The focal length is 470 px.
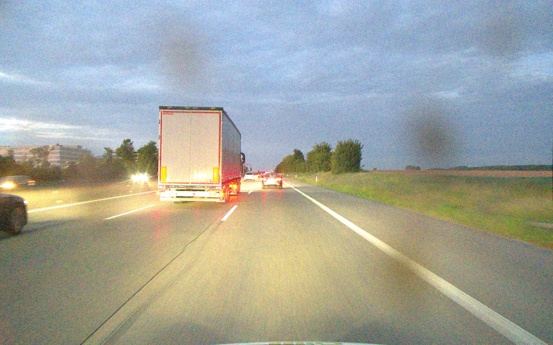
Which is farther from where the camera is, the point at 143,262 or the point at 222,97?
the point at 222,97

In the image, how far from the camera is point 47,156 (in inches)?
2765

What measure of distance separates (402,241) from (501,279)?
145 inches

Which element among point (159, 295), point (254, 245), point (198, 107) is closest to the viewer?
point (159, 295)

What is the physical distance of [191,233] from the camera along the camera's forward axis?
11.5 metres

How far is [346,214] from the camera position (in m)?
16.9

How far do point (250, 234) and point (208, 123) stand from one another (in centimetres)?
708

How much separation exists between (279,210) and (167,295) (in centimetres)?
1290

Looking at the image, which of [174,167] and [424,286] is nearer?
[424,286]

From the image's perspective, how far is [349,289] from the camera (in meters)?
6.19

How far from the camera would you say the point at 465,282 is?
652cm

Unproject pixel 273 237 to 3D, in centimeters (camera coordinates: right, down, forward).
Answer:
(-18, 151, 1091)

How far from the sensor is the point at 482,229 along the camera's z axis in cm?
1275

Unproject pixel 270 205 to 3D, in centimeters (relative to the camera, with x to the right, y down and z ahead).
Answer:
(-48, 155, 2121)

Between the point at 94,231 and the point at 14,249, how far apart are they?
2.74m

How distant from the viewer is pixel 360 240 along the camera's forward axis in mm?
10489

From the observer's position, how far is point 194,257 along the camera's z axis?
325 inches

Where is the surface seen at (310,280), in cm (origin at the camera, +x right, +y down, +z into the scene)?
(42, 150, 659)

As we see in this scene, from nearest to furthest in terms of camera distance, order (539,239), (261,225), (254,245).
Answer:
(254,245)
(539,239)
(261,225)

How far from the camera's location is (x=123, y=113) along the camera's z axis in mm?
16845

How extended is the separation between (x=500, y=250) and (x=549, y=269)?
1.79 m

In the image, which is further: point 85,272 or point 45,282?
point 85,272

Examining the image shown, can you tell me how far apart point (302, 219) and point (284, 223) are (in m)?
1.42
